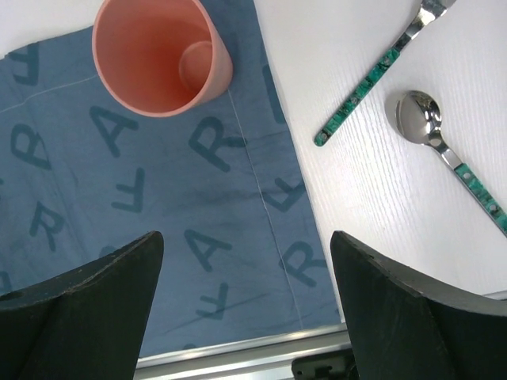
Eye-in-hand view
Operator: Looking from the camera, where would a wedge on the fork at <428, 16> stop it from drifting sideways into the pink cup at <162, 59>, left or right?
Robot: Left.
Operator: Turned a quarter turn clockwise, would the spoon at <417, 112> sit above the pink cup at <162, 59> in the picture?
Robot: No.
